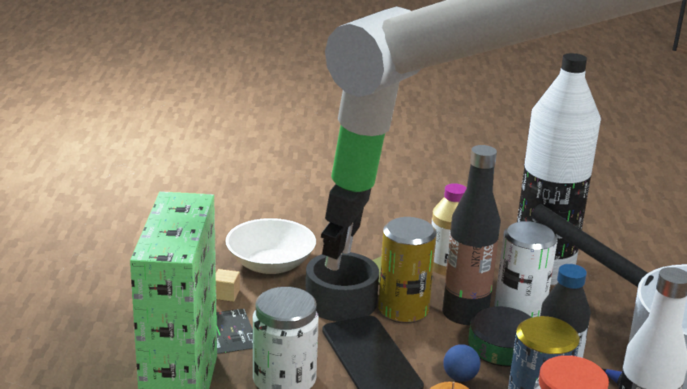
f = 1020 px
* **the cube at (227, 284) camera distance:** 1.31 m
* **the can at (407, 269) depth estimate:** 1.25 m
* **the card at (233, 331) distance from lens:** 1.26 m
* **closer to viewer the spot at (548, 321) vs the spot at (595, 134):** the spot at (548, 321)
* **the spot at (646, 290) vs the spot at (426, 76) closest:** the spot at (646, 290)
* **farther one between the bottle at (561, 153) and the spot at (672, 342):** the bottle at (561, 153)
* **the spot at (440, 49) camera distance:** 0.80 m
